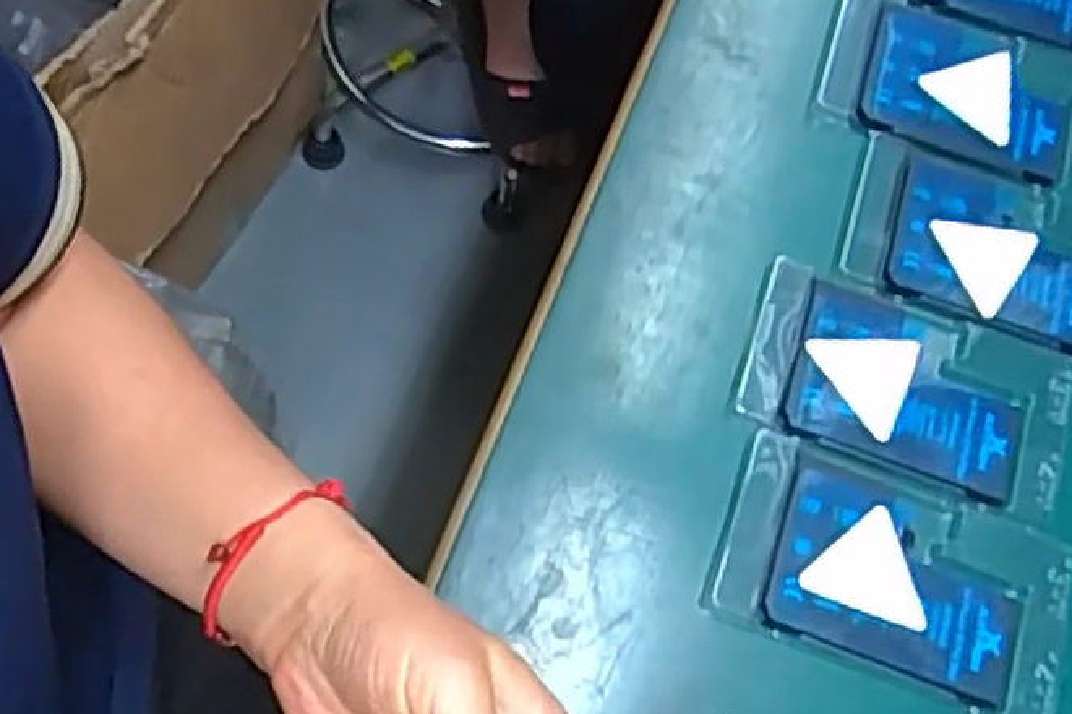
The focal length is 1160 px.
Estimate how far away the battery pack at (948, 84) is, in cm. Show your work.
Edge pixels: (867, 59), (1065, 127)
Actual span ≈ 9.2 cm
Apparent span = sqrt((1065 - 867)^2 + (127 - 59)^2) = 209 px
Distance from the camera = focal length * actual span / apparent span = 1160 * 9.2 / 209 = 51.1 cm
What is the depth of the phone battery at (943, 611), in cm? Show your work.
Edge pixels: (777, 540), (1019, 634)
Actual span ≈ 9.4 cm
Apparent span = sqrt((1019 - 777)^2 + (634 - 540)^2) = 260 px
Distance from the camera = focal length * actual span / apparent span = 1160 * 9.4 / 260 = 41.9 cm
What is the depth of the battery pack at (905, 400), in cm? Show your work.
Edge pixels: (794, 354), (1022, 438)
Actual span ≈ 9.5 cm
Apparent span = sqrt((1022 - 794)^2 + (438 - 354)^2) = 243 px
Distance from the camera = focal length * actual span / apparent span = 1160 * 9.5 / 243 = 45.3 cm
